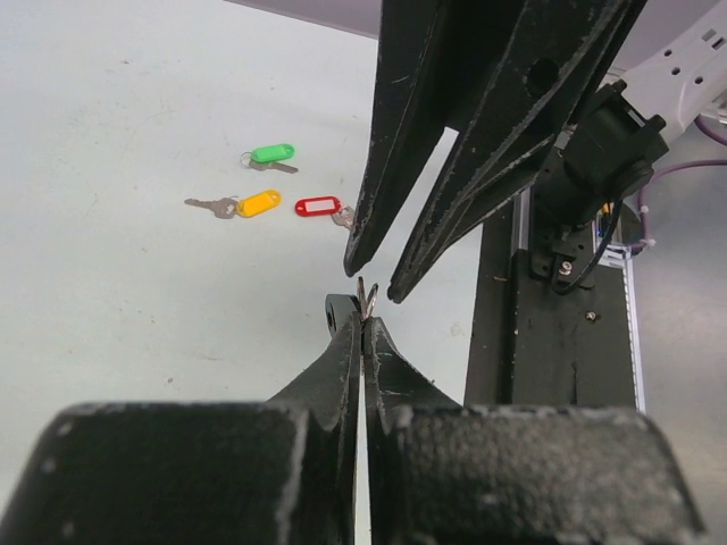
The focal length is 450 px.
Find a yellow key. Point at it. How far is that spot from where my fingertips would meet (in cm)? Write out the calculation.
Where the fingertips would meet: pixel (361, 328), depth ~ 14.9 cm
Yellow key: pixel (268, 199), depth ~ 46.5 cm
Forward = object depth - fingertip depth = 46.5 - 14.9 = 31.6 cm
Right of the fingertips ~ -10.2 cm
Down from the fingertips ~ -9.8 cm
Total distance = sqrt(forward**2 + right**2 + down**2) = sqrt(31.6**2 + (-10.2)**2 + (-9.8)**2) = 34.6 cm
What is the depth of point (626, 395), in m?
0.41
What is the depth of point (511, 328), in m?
0.43
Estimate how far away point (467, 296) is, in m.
0.44
